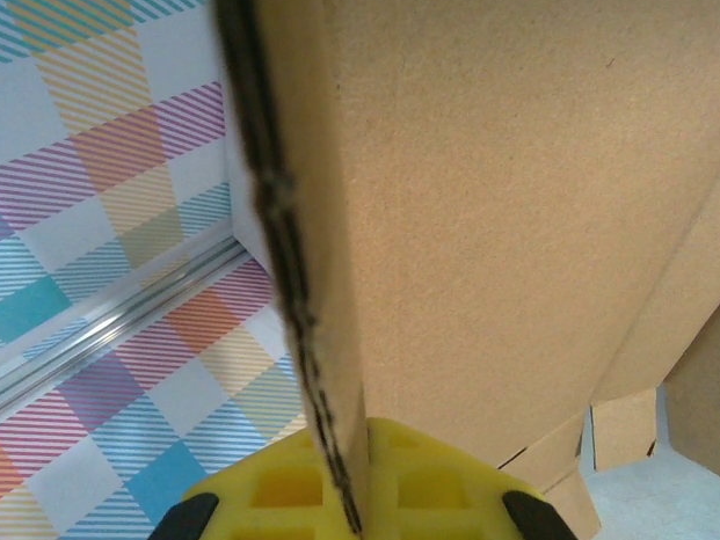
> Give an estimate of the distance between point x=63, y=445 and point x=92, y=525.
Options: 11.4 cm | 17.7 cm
11.4 cm
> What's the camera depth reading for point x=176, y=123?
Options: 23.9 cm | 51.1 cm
51.1 cm
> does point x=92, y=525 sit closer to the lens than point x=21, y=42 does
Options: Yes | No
No
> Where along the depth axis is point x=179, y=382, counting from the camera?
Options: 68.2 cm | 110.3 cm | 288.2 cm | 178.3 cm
68.2 cm
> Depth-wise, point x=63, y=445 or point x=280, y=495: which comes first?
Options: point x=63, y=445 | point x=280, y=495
point x=280, y=495
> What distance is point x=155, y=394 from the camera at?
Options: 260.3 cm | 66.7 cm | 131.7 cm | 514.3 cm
66.7 cm
